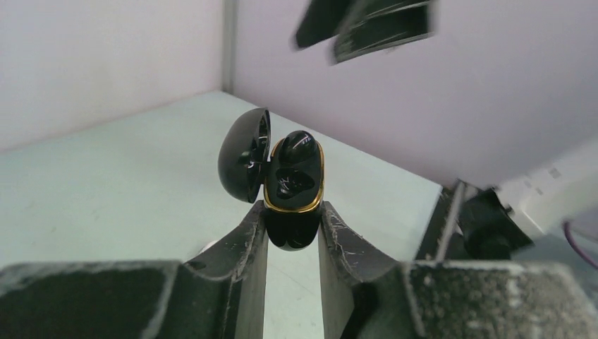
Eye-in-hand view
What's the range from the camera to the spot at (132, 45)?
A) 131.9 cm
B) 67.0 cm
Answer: B) 67.0 cm
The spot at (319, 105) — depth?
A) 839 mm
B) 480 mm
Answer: A) 839 mm
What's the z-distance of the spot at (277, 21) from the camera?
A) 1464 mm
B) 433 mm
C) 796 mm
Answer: C) 796 mm
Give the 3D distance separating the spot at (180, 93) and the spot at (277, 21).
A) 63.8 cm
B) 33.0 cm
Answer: B) 33.0 cm
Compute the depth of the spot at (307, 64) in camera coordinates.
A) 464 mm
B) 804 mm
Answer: B) 804 mm
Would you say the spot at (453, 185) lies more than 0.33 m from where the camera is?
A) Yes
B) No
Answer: A) Yes
